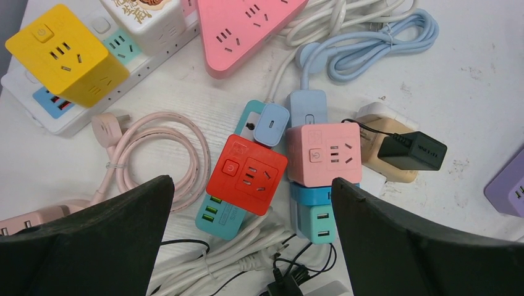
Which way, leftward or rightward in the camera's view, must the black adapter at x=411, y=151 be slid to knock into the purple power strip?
Rightward
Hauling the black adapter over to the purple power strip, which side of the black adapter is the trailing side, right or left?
Left
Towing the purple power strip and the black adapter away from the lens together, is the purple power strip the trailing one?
No
